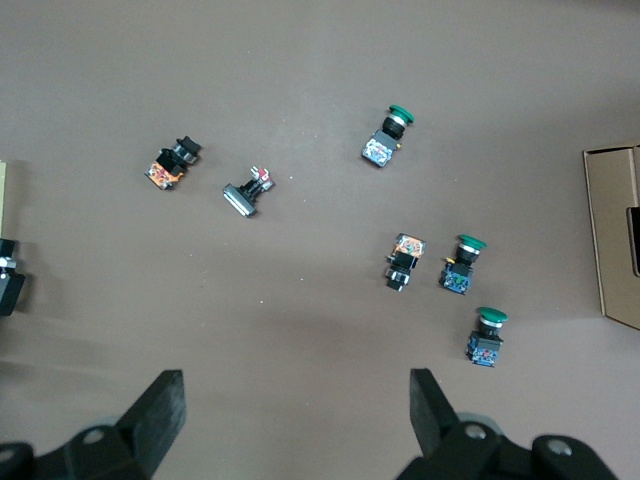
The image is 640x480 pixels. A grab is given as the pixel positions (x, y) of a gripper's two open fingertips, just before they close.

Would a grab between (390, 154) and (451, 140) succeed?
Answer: No

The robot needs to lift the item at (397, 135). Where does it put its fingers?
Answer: [[369, 126], [405, 150]]

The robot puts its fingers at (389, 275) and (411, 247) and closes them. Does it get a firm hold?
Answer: No

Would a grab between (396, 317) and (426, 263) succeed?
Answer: No

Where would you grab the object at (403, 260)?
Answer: [[382, 255], [417, 270]]

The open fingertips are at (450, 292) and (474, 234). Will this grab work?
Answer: Yes

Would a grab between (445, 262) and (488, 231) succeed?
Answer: No

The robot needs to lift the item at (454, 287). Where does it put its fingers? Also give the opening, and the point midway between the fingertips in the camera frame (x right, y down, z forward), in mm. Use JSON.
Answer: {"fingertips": [[450, 292], [469, 233]], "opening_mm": 90, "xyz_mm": [197, 31, 553]}

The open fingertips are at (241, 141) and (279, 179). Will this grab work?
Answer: No

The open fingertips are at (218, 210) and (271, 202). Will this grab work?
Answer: Yes

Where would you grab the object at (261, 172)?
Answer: [[225, 176], [268, 212]]

